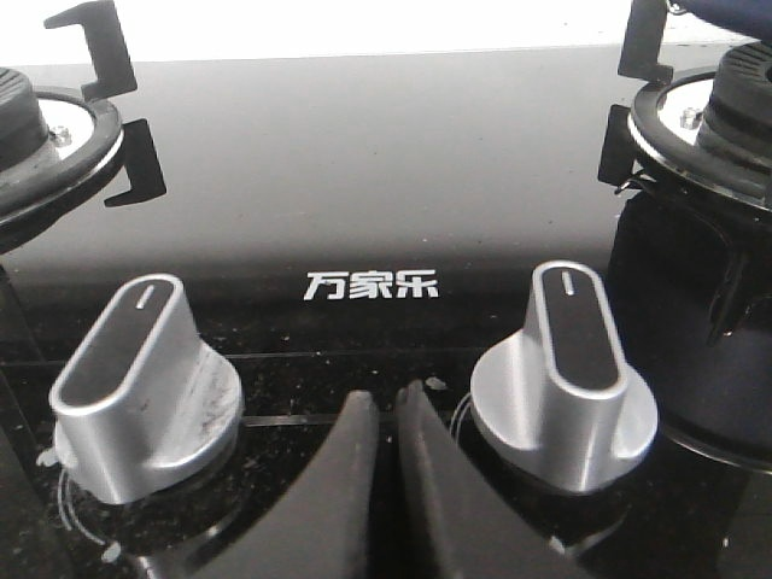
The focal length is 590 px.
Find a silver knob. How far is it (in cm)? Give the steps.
Location: (561, 404)
Edges: (524, 321), (599, 487)
Apparent span = sqrt((599 - 524)**2 + (487 - 321)**2) = 182 px
Real span ~ 4.1 cm
Distance from the camera = focal length * real span / apparent span = 590 * 4.1 / 182 = 13.3 cm
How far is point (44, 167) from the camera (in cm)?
28.6
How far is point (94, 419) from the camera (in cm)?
11.9
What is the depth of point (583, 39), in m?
0.490
